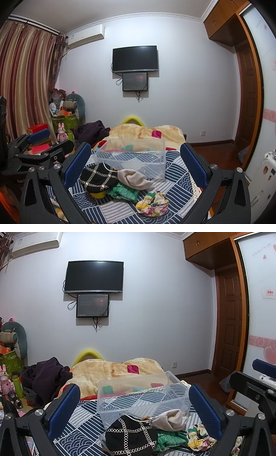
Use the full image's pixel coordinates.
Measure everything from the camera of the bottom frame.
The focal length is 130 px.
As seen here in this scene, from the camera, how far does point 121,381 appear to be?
16.84 inches

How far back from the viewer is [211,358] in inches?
87.96

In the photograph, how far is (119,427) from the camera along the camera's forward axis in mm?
214

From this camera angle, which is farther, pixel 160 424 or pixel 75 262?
pixel 75 262

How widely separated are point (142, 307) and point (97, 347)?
0.79m

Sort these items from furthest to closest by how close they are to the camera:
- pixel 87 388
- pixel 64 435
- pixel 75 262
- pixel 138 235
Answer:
pixel 138 235, pixel 75 262, pixel 87 388, pixel 64 435

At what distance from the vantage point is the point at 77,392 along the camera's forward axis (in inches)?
3.94

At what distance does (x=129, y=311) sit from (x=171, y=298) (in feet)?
2.20

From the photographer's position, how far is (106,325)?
1605 millimetres

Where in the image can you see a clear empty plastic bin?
[141,397]

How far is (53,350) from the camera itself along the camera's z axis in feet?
4.70

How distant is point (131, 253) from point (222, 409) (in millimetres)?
1970

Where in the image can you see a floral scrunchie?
[197,435]

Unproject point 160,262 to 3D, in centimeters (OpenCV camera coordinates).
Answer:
(34.6, -123.1, 167.5)

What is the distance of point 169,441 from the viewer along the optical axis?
21.4 centimetres

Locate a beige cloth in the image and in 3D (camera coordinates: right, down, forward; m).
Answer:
(168, 421), at (0.067, 0.164, 0.239)

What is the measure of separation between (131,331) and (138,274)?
0.79 meters

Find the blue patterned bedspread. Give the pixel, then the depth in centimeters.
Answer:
(83, 450), 20.7 centimeters

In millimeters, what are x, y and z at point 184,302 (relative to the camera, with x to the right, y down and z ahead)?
(739, -662, 1898)

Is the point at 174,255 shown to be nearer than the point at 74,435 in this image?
No

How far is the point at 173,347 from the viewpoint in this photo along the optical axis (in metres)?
1.96

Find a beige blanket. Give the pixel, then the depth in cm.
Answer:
(113,371), 85.6 cm

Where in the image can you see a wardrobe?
(273, 316)
